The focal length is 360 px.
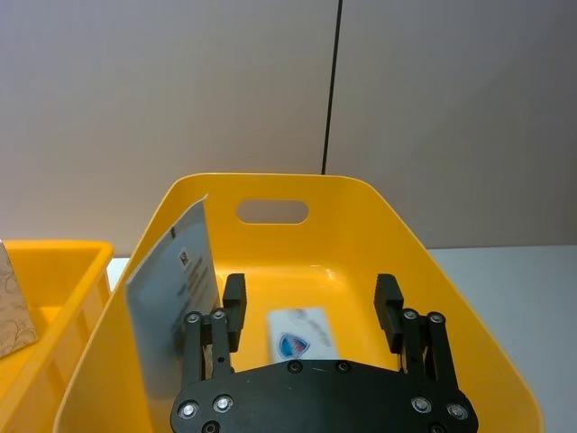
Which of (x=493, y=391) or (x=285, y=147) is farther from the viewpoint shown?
(x=285, y=147)

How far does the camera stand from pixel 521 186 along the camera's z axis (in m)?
0.457

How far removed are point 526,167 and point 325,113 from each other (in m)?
0.272

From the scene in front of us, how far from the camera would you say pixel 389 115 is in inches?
15.52

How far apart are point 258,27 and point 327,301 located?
11.26 inches

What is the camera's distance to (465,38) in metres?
0.366

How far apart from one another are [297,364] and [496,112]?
408mm

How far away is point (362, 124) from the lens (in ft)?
1.296

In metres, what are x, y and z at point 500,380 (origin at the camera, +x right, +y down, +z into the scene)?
(0.102, 0.080, 0.170)

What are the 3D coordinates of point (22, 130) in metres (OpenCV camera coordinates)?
(-0.268, -0.086, 0.351)

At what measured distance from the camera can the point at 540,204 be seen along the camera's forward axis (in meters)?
0.473

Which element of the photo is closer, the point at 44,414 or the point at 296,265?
the point at 44,414

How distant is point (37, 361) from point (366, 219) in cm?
29.0

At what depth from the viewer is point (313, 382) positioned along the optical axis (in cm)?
11.5

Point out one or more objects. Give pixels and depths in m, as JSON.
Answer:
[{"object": "small white carton", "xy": [297, 338], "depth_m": 0.307}]

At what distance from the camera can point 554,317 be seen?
15.06 inches

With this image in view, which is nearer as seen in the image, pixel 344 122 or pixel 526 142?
pixel 344 122

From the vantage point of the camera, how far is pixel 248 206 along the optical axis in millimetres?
418
